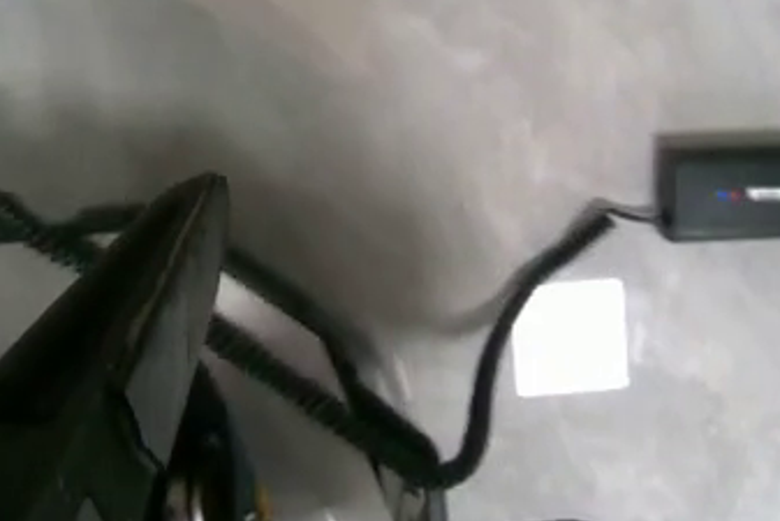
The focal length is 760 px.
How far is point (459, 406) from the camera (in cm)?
84.6
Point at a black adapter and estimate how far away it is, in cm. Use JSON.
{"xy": [737, 177], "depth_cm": 77.9}
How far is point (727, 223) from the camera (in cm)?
78.6
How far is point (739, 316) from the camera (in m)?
0.84
